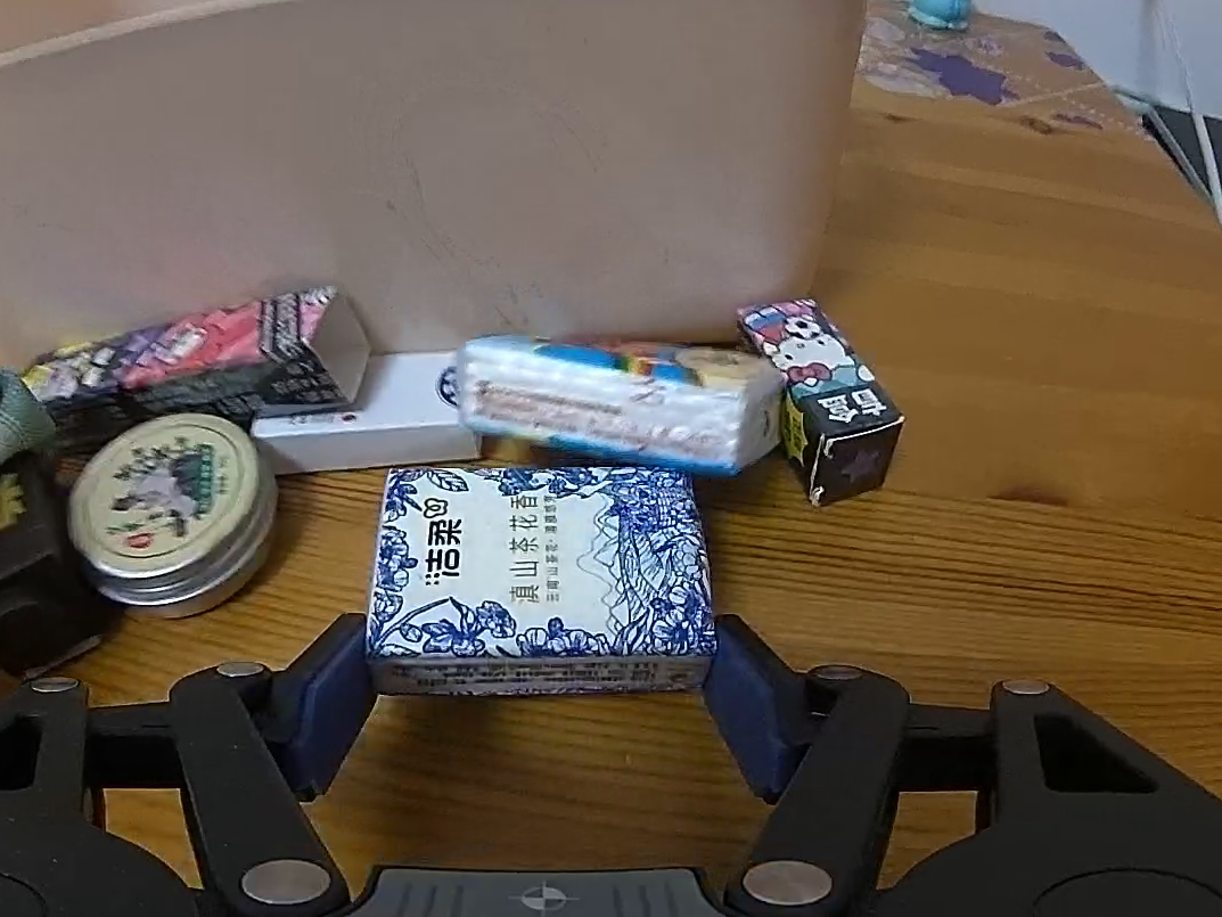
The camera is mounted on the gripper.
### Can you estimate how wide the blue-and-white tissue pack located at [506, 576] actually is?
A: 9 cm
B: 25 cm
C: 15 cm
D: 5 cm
D

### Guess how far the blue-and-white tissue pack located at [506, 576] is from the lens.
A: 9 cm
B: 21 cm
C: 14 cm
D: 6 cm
C

